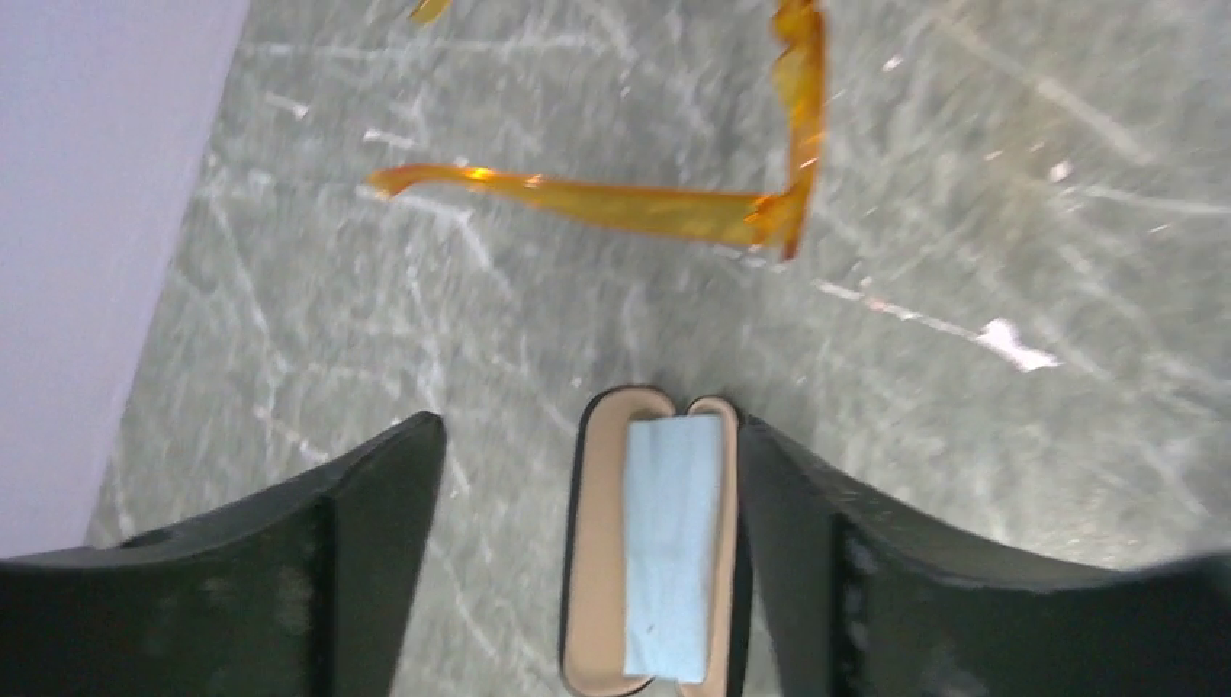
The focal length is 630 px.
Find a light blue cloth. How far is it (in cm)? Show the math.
Pixel: (672, 465)
Opposite edges: (624, 543), (715, 550)
Span in the image = √((715 − 624)² + (550 − 543)²) = 91 px
Actual span ≈ 5.0 cm
Distance from the camera = focal length × actual span ÷ span in the image = 630 × 5.0 ÷ 91 = 34.6 cm
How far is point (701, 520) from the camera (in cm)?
32.0
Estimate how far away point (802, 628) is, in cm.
9.9
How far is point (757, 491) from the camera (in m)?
0.128
